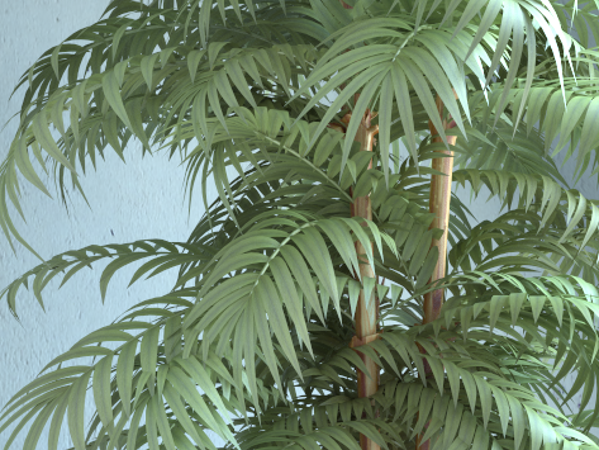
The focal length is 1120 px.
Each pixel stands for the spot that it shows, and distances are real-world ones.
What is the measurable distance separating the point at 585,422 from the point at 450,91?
63cm

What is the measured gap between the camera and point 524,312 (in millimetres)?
1310

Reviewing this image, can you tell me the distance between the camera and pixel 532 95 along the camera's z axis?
3.59 ft

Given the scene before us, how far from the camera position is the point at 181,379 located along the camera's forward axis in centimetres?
107

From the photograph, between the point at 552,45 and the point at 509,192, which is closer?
the point at 552,45

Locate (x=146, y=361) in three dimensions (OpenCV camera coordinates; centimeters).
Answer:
(-15, 13, 109)

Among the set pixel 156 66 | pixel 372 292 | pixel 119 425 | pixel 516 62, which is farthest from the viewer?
pixel 372 292

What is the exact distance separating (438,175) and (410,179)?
0.04 metres

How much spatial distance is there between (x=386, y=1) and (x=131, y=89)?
302mm

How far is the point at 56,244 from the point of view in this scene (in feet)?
7.49

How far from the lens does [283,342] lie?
3.57 ft

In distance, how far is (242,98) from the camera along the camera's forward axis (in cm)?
130

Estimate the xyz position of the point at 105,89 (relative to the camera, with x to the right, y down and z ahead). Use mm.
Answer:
(-194, -136, 1119)

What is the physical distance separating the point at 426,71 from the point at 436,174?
14.2 inches

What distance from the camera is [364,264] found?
4.31 ft

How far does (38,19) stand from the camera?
89.8 inches

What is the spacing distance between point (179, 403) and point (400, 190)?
526mm

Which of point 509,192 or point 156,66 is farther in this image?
point 509,192

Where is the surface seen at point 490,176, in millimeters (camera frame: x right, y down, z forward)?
(231, -58, 1400)

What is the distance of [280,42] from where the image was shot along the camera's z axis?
137 cm

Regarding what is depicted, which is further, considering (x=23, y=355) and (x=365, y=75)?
(x=23, y=355)

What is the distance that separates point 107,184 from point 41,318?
0.31m

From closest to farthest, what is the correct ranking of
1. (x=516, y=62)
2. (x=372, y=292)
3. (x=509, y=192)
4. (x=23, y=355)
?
(x=516, y=62) < (x=372, y=292) < (x=509, y=192) < (x=23, y=355)
